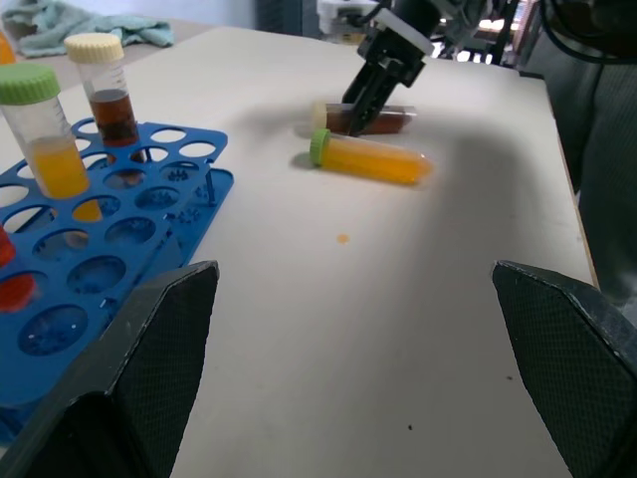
The distance from the camera to pixel 629,406 is 57 mm.
The camera sees pixel 260,346 at a depth of 220 mm.
From the viewpoint of this photo, pixel 374,15 is 358 mm away.
Out of pixel 300,328 and pixel 416,441, closest to the camera is pixel 416,441.
Along the camera's viewing axis, pixel 289,128 is 430 mm out.
The distance from the camera to pixel 349,304 is 247 mm.
In the real scene, pixel 300,328 and pixel 289,128 are separated by 266 mm, point to point.
